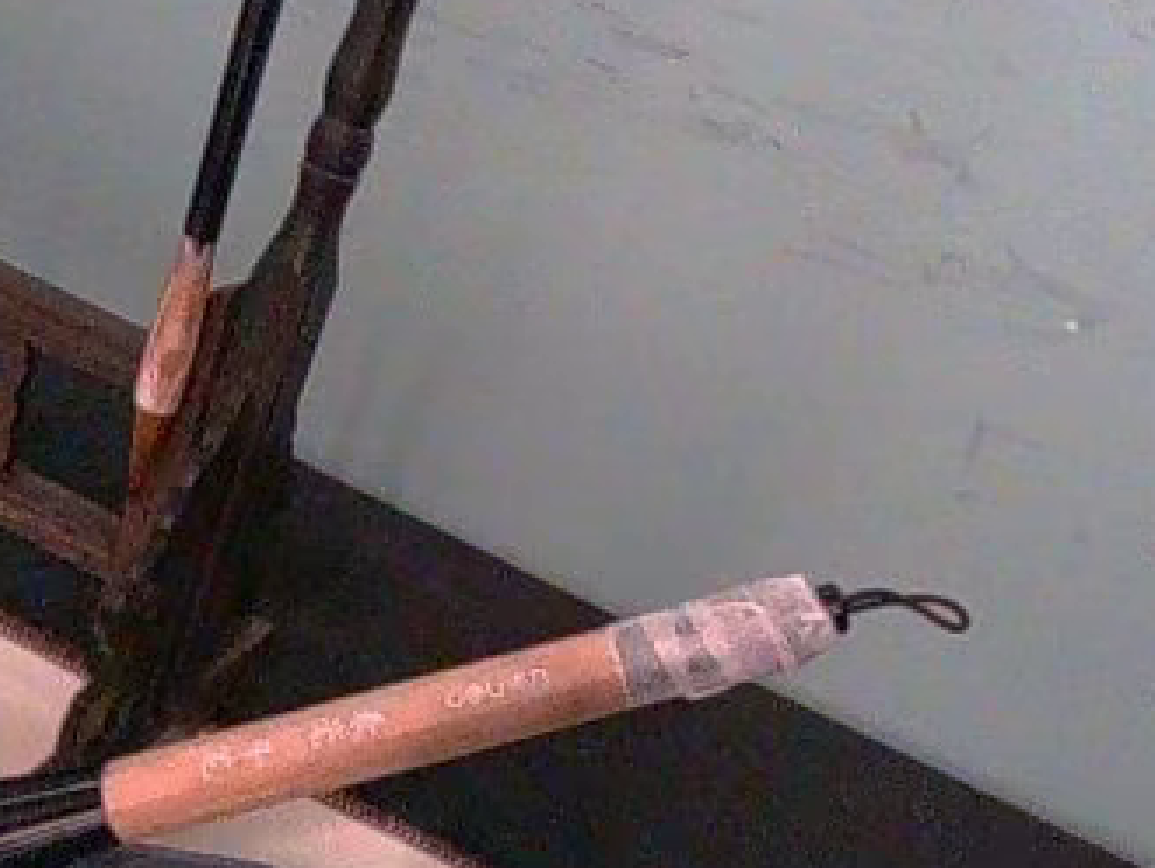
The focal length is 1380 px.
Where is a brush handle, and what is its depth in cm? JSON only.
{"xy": [687, 652], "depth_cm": 20.9}
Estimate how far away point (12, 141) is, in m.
0.492
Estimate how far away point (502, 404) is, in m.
0.475
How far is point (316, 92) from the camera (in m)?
0.454
